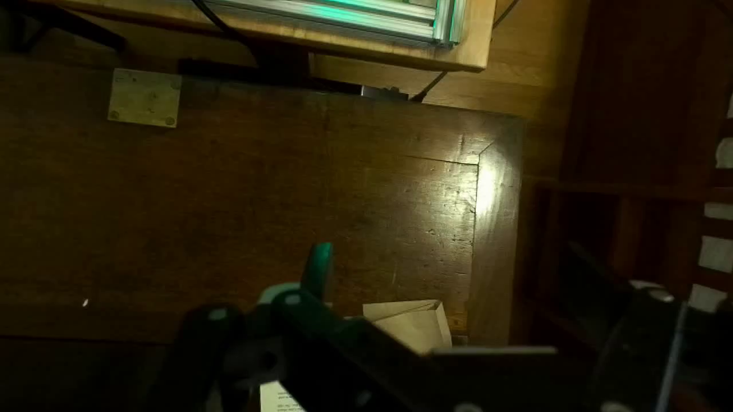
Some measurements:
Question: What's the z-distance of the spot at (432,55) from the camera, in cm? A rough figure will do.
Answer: 55 cm.

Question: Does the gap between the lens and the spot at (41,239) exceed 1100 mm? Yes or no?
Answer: No.

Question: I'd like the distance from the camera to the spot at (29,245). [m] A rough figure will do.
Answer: 0.49 m.

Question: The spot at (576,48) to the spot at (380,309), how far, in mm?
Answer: 1217 mm.

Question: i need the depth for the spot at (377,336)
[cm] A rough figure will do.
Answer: 10 cm.

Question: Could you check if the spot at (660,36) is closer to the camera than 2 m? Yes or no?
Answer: Yes.

